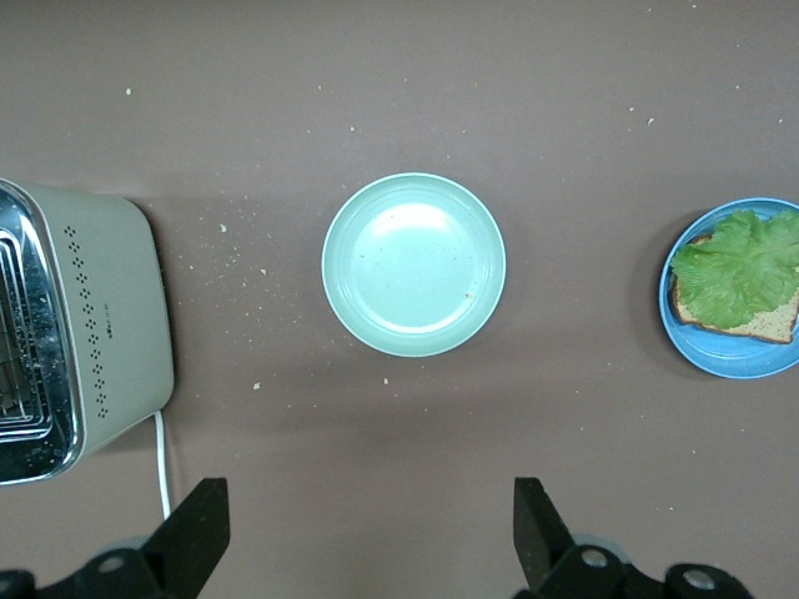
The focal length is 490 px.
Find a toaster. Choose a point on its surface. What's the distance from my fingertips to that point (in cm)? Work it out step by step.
Where the fingertips would meet: at (373, 487), depth ≈ 16.4 cm
Toaster: at (88, 371), depth ≈ 39.5 cm
Ahead = object depth - fingertip depth = 39.5 - 16.4 = 23.1 cm
Right of the fingertips ≈ -24.9 cm
Down from the fingertips ≈ -0.8 cm
Straight-line distance = sqrt(ahead^2 + right^2 + down^2) = sqrt(23.1^2 + (-24.9)^2 + (-0.8)^2) = 34.0 cm
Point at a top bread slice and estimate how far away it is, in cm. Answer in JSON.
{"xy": [772, 325], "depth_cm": 52.0}
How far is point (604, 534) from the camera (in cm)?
57.8
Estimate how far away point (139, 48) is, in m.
0.513
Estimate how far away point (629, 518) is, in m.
0.575
